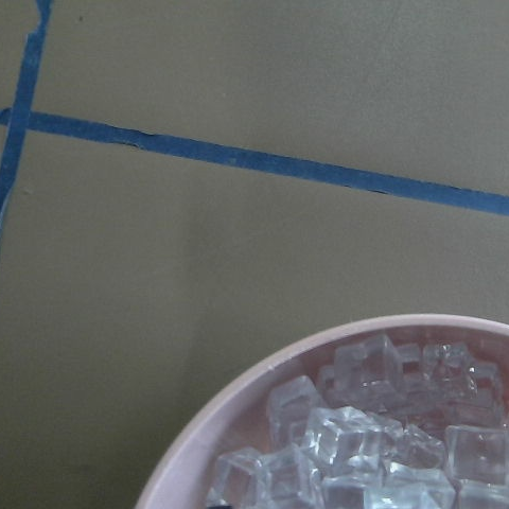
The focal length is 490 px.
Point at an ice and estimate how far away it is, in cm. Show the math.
Position in the image: (479, 451)
Opposite edges: (476, 479), (480, 427)
Span in pixels = sqrt((480 - 476)^2 + (479 - 427)^2) = 52 px
True span ≈ 2.0 cm
Distance from the camera = focal length * true span / span in pixels = 490 * 2.0 / 52 = 18.8 cm
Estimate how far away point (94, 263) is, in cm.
25.5
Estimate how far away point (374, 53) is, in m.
0.259
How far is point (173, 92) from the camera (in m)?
0.258
